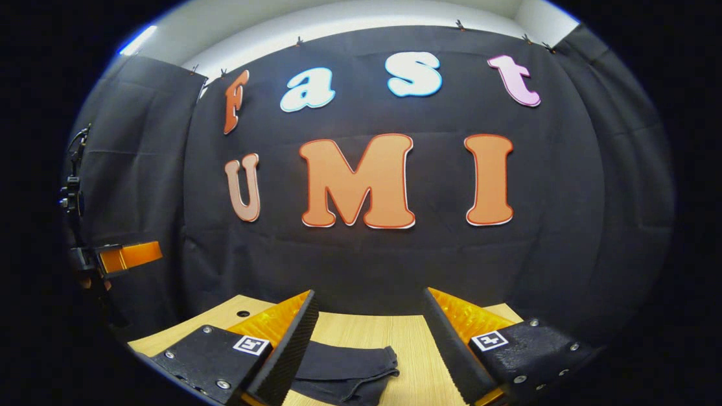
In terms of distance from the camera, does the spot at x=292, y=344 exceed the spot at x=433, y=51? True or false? false
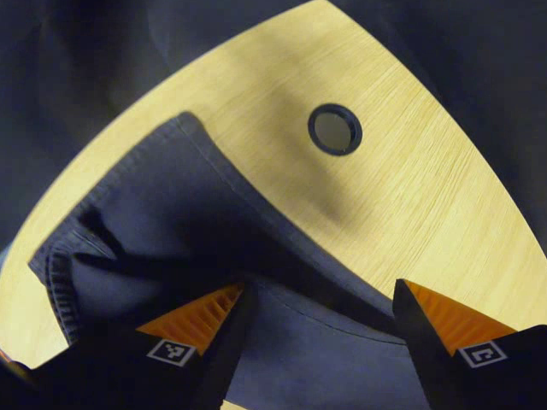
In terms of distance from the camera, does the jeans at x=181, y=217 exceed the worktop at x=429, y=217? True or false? false
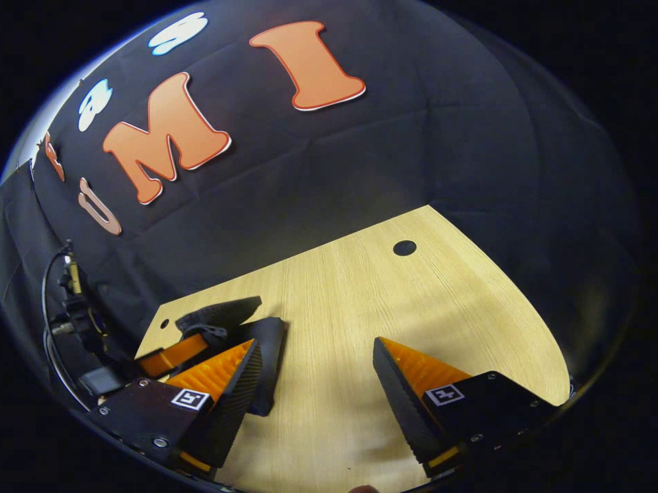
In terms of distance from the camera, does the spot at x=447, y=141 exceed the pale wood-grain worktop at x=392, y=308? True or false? true
